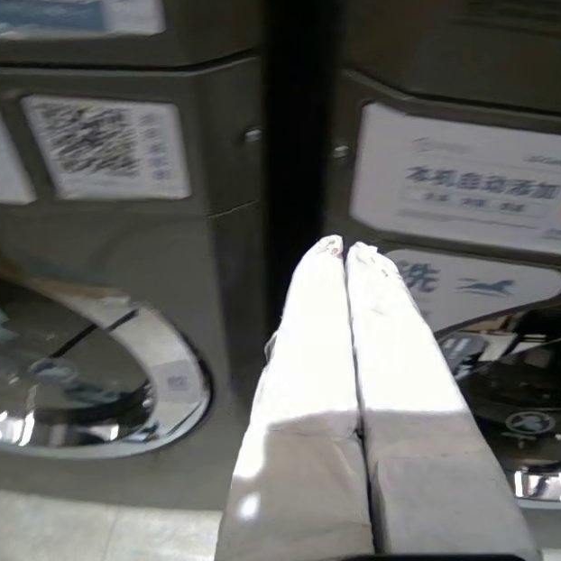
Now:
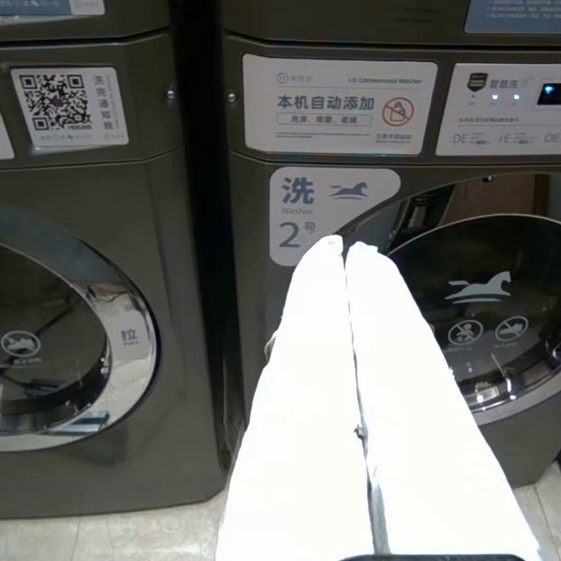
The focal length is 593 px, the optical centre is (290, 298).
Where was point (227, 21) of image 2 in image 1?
[350, 50]
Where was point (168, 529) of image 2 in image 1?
[206, 535]
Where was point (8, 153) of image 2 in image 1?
[25, 196]
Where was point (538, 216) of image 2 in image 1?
out of view
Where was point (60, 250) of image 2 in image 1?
[97, 296]
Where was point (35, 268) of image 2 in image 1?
[67, 308]
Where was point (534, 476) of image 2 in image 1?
out of view
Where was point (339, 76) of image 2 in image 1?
[514, 151]
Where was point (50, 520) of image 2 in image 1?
[88, 504]
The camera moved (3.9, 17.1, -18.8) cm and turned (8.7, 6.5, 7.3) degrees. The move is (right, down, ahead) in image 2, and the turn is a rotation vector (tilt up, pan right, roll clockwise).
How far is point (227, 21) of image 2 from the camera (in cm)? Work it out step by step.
In image 1: (350, 50)
Lens distortion: small
Corrected for the turn = (350, 50) rotated by (-8.7, -6.5, -7.3) degrees = (257, 149)
Parallax in y = 149 − 21 = 128 px
Pixels from centre = 149 − 298 = -149 px
Depth = (focal length × move down − pixels from centre × move ahead) / parallax = (593 × 17.1 − (-149) × (-18.8)) / 128 = (10140.3 − 2801.2) / 128 = 7339.1 / 128 = 57.3 cm
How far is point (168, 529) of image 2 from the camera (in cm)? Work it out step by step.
In image 1: (206, 535)
Lens distortion: small
Corrected for the turn = (206, 535) rotated by (-8.7, -6.5, -7.3) degrees = (167, 668)
Parallax in y = 668 − 529 = 139 px
Pixels from centre = 668 − 298 = 370 px
Depth = (focal length × move down − pixels from centre × move ahead) / parallax = (593 × 17.1 − 370 × (-18.8)) / 139 = (10140.3 − (-6956)) / 139 = 17096.3 / 139 = 123.0 cm
